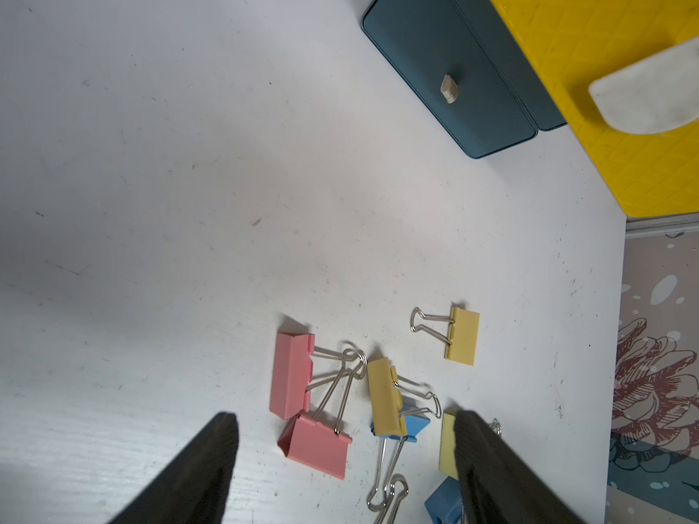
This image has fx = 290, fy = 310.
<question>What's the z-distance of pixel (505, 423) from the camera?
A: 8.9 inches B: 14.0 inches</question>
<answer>B: 14.0 inches</answer>
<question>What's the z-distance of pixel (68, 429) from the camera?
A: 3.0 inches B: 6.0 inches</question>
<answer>B: 6.0 inches</answer>
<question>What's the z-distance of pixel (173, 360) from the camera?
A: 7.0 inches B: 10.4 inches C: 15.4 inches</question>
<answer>A: 7.0 inches</answer>
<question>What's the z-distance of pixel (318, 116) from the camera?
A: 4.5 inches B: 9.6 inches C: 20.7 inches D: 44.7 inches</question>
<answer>B: 9.6 inches</answer>
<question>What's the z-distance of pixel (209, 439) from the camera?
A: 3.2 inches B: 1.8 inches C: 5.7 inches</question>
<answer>A: 3.2 inches</answer>
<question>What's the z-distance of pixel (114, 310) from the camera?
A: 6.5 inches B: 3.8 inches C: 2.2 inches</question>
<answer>A: 6.5 inches</answer>
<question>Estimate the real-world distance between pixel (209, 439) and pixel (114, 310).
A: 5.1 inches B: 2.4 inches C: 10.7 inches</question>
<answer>A: 5.1 inches</answer>
